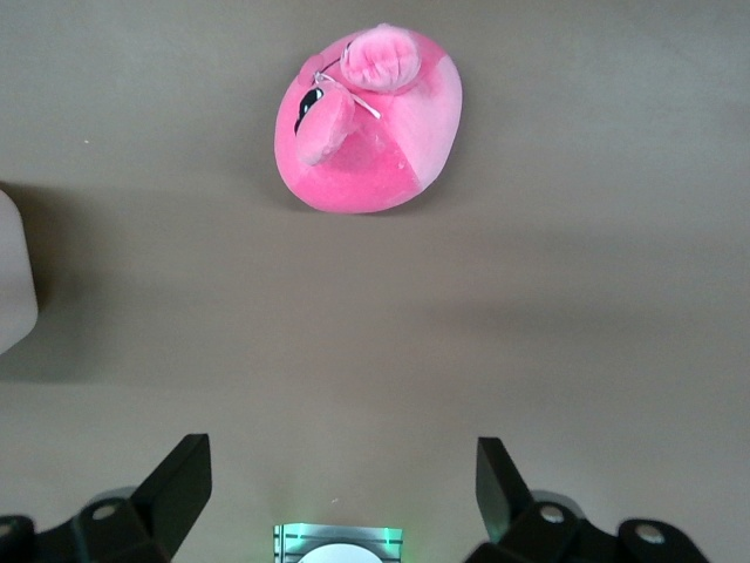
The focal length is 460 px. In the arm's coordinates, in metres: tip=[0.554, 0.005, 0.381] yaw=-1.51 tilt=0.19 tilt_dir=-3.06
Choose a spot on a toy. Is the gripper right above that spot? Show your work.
Toy: pixel (368, 116)
Spot straight below the gripper: (363, 234)
Error right in the image ≈ 0.008 m
Error up in the image ≈ 0.123 m
Image right, in the arm's axes = (cos(yaw), sin(yaw)) = (cos(-1.51), sin(-1.51)) = (0.061, -0.998)
Image up, in the arm's axes = (-sin(yaw), cos(yaw)) = (0.998, 0.061)
Move = error right × image right + error up × image up = 0.008 × (0.061, -0.998) + 0.123 × (0.998, 0.061) = (0.123, 0.000) m
Target = tip + move = (0.554, 0.005) + (0.123, 0.000) = (0.677, 0.005) m
Distance to move = √(0.123² + 0.000²) = 0.123 m
Lined up (within 0.02 m)? 0.123 ≥ 0.02, so no
